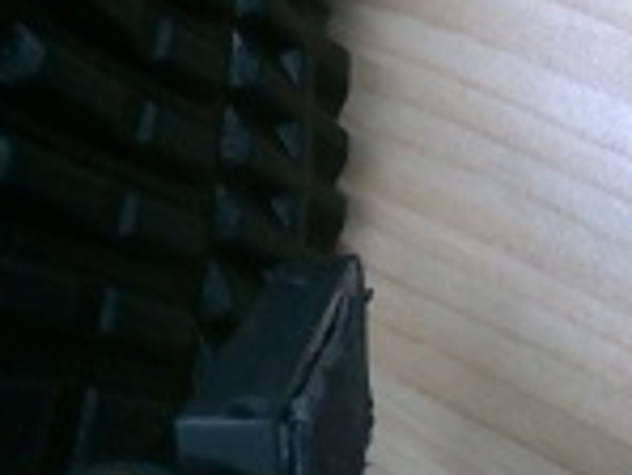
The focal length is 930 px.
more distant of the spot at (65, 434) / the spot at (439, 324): the spot at (439, 324)
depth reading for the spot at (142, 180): 10.5 centimeters
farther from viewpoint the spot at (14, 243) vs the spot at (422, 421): the spot at (422, 421)
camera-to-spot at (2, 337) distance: 9.2 centimeters
